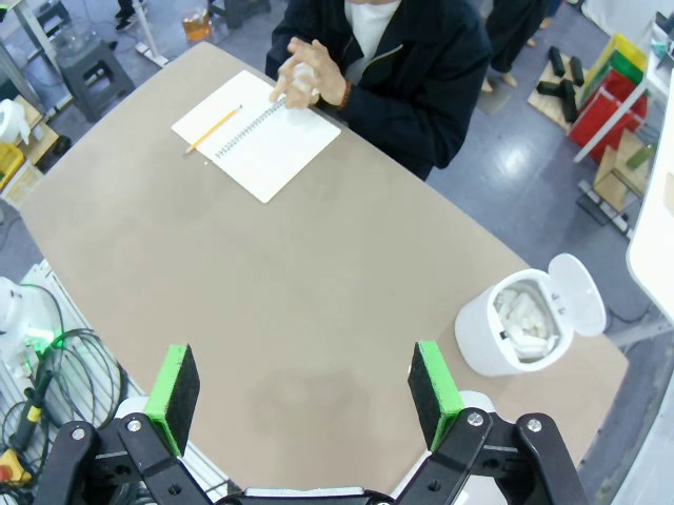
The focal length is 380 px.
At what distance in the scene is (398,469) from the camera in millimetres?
520

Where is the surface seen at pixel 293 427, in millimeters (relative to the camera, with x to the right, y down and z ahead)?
(-65, 249, 538)

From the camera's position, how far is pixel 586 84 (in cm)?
195.2

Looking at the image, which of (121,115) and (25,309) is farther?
(121,115)

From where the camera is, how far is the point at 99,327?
57.1cm

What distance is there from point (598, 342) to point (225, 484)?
75.5 cm

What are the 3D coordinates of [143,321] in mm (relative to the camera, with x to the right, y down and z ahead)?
(-322, 99, 580)

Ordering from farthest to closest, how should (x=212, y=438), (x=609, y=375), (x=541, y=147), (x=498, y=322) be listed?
1. (x=541, y=147)
2. (x=609, y=375)
3. (x=212, y=438)
4. (x=498, y=322)

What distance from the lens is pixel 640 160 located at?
1349 mm

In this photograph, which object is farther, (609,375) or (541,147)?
(541,147)

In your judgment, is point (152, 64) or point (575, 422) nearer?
point (575, 422)

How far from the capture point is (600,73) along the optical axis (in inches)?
69.36

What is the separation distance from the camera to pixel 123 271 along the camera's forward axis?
60.6 cm

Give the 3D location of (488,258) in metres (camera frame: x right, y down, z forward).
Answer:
(0.265, -0.006, 0.638)

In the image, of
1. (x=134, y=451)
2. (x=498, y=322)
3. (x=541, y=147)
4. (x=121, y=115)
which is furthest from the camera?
(x=541, y=147)

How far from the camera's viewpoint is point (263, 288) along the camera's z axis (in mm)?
606

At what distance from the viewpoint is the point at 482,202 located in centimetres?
170.0

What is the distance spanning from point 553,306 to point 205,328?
527 millimetres

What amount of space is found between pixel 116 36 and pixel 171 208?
7.635 ft

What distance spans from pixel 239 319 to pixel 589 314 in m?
0.505

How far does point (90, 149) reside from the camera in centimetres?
68.8

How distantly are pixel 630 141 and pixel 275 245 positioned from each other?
74.64 inches

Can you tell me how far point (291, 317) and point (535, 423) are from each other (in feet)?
1.718
